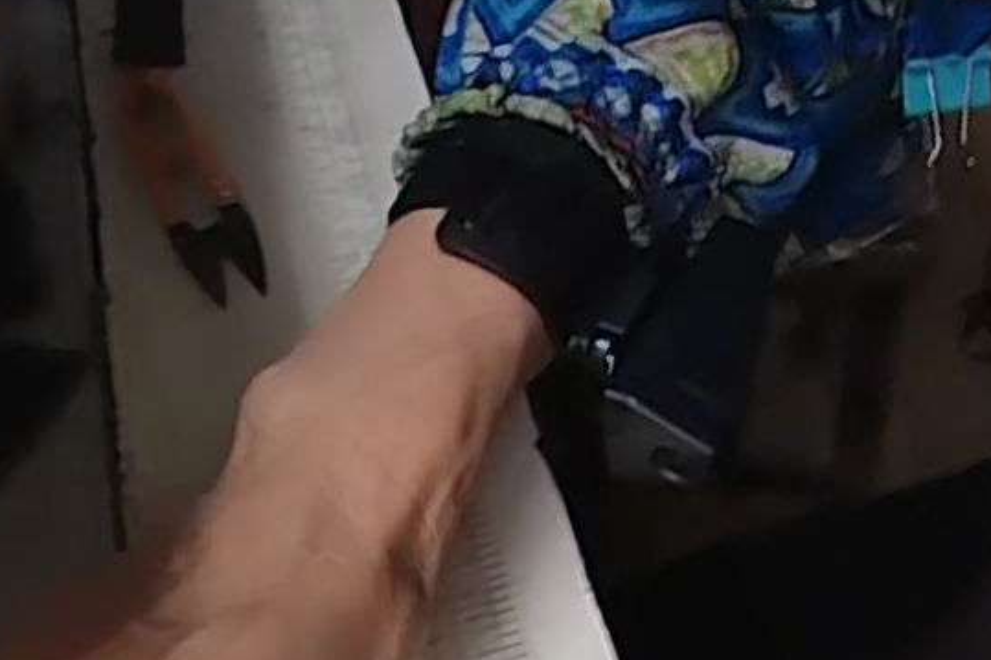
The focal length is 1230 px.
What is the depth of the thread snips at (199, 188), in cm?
38.8
